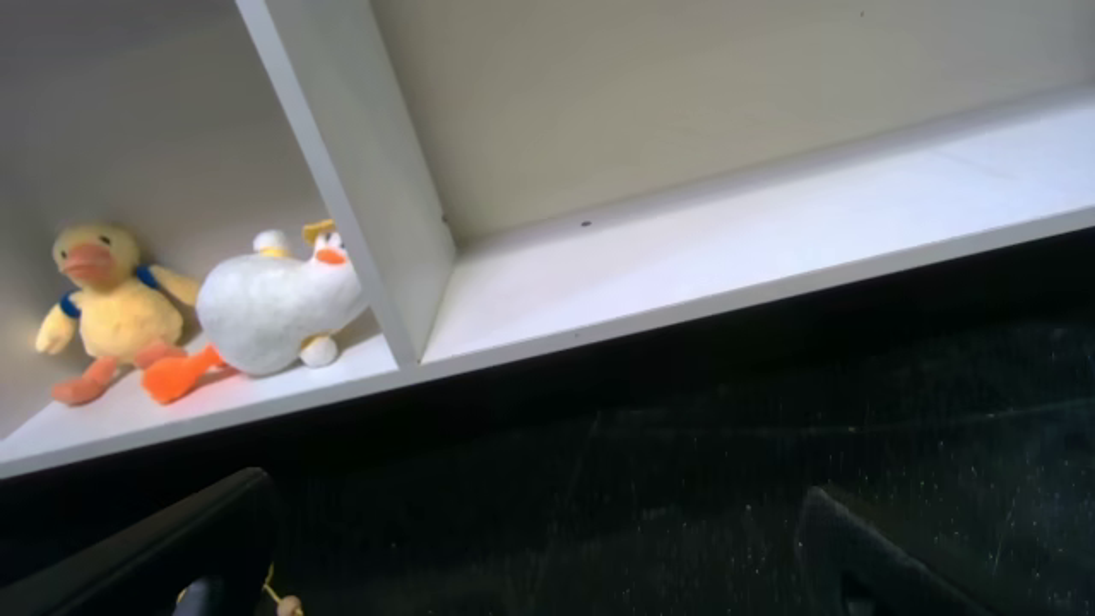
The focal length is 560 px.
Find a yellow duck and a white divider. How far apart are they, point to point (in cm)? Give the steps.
Yellow duck: pixel (127, 317), depth: about 41.2 cm
White divider: pixel (317, 35), depth: about 29.1 cm
Gap across the image: about 24.2 cm
Depth gap = 41.2 - 29.1 = 12.1 cm
Distance = sqrt(gap across the image^2 + depth gap^2) = sqrt(24.2^2 + 12.1^2) = 27.1 cm
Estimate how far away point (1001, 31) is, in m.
0.445
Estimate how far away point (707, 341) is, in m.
0.420
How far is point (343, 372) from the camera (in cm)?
33.6
